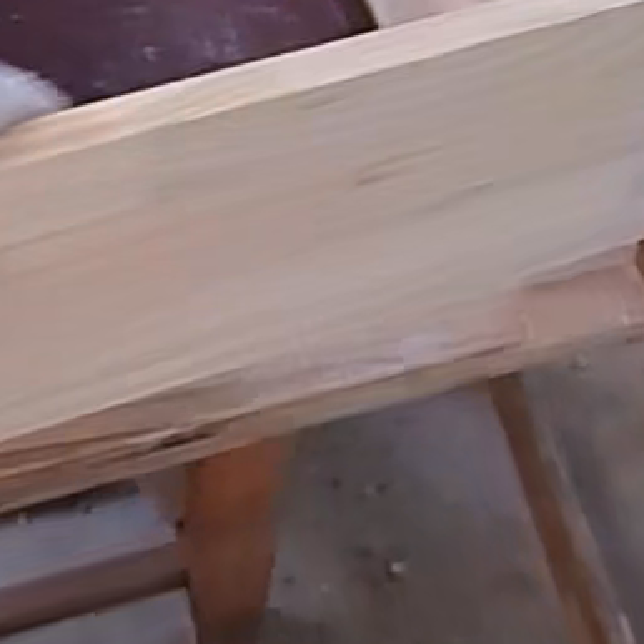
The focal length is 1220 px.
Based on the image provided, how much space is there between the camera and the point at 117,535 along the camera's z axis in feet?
3.993

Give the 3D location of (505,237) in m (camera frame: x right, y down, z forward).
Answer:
(0.061, -0.028, 0.409)

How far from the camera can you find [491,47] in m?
0.334

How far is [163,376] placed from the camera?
1.304 feet

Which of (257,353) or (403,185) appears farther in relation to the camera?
(257,353)

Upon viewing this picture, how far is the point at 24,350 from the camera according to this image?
357 mm

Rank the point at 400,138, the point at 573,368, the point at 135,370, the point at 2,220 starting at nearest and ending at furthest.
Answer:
the point at 2,220, the point at 400,138, the point at 135,370, the point at 573,368

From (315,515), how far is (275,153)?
927 mm

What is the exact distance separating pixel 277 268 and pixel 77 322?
6.3 centimetres

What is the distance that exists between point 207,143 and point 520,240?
0.136 meters

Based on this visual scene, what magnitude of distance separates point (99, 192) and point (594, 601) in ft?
2.432

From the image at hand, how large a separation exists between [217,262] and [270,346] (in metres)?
0.055

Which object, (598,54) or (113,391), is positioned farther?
(113,391)

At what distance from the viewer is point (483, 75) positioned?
0.341 meters

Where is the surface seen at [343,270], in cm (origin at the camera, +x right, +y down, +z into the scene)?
(0.7, -1.6, 38.9)

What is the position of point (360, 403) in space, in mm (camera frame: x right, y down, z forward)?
(16, 33, 513)

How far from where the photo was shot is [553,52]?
34.5 cm

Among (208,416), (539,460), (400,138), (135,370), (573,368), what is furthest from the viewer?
(573,368)

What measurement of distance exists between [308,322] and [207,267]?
56mm

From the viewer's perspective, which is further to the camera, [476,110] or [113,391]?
[113,391]

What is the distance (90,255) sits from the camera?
0.336m

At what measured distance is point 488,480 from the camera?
1.253 metres

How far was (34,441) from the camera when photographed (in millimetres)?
458
